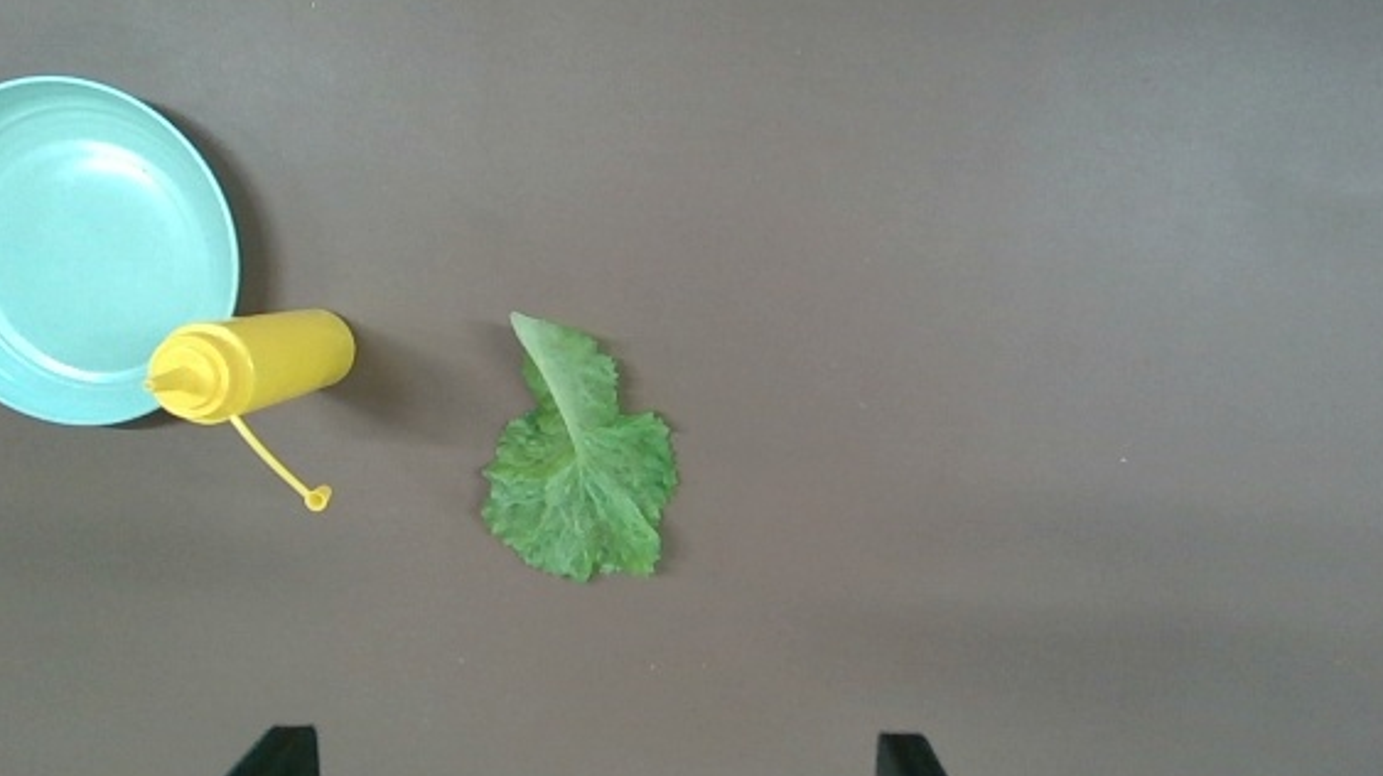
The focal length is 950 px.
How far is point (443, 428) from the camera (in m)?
0.579
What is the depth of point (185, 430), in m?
0.584
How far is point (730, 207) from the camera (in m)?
0.552
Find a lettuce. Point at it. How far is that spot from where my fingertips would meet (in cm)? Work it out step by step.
Where the fingertips would meet: at (606, 755), depth ≈ 16.4 cm
Lettuce: at (583, 462), depth ≈ 55.8 cm
Ahead = object depth − fingertip depth = 55.8 − 16.4 = 39.4 cm
Right of the fingertips ≈ -4.0 cm
Down from the fingertips ≈ -2.9 cm
Total distance = √(ahead² + right² + down²) = √(39.4² + (-4.0)² + (-2.9)²) = 39.7 cm
